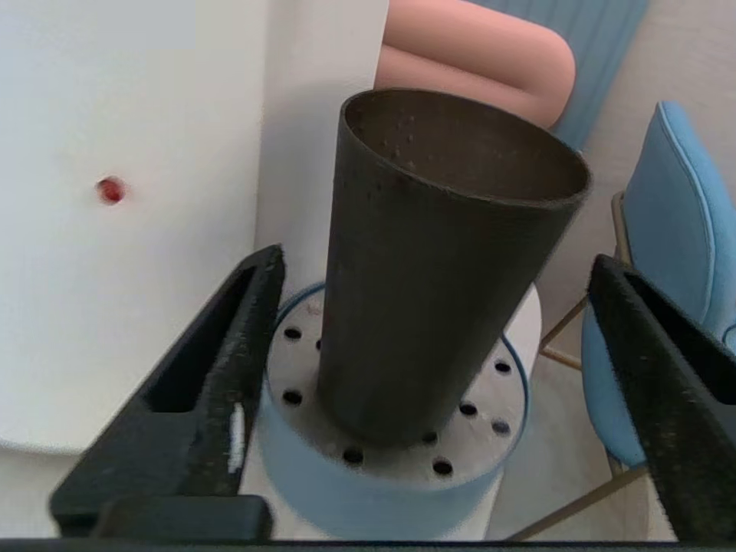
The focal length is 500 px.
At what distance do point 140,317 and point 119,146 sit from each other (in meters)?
0.06

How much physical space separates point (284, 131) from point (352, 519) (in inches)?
5.88

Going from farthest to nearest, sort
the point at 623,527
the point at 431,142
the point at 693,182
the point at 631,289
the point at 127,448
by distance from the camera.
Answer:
the point at 623,527 > the point at 693,182 > the point at 431,142 > the point at 631,289 > the point at 127,448

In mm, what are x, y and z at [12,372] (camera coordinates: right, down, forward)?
(-125, 34, 182)

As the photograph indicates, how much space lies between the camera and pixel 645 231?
0.72 meters

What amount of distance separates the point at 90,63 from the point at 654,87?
42.85 inches

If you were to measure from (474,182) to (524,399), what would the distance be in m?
0.10

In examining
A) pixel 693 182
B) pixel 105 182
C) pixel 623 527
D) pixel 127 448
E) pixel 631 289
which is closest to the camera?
pixel 127 448

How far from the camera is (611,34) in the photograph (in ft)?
3.02

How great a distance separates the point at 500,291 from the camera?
13.9 centimetres

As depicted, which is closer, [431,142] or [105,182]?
[105,182]

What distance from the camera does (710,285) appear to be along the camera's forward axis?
53.7cm

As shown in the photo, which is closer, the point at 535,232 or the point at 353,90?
the point at 535,232

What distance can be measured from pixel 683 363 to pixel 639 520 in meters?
1.24

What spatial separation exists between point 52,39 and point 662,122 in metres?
0.81

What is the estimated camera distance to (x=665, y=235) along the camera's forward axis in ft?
2.13

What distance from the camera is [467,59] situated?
973mm

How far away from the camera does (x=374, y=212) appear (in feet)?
0.43

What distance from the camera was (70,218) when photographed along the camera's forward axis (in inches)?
5.54

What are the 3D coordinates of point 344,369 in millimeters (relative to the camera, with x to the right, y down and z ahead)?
(-8, 33, 178)

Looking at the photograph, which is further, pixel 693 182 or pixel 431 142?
pixel 693 182

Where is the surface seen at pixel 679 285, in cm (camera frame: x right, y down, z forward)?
(38.8, 1.2, 59.9)

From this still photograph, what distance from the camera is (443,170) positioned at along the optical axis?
0.18 meters
